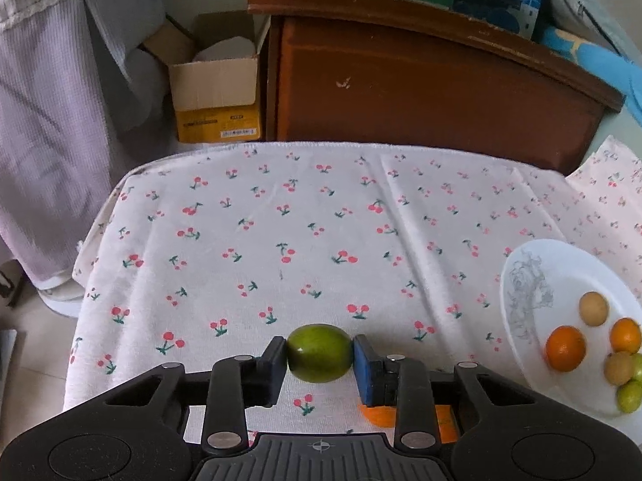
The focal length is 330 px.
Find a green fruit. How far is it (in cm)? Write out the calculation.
Pixel: (320, 350)
Opposite edges: (319, 324), (319, 382)
Size in pixels = 382 - 324 = 58 px
Real size ≈ 2.8 cm
Depth = focal length * real size / size in pixels = 330 * 2.8 / 58 = 15.9 cm
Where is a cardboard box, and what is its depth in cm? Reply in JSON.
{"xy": [214, 96], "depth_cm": 39.0}
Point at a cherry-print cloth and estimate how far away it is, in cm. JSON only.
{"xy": [211, 252], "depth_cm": 22.2}
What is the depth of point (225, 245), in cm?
22.8
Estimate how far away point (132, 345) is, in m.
0.166
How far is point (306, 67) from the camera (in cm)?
27.2
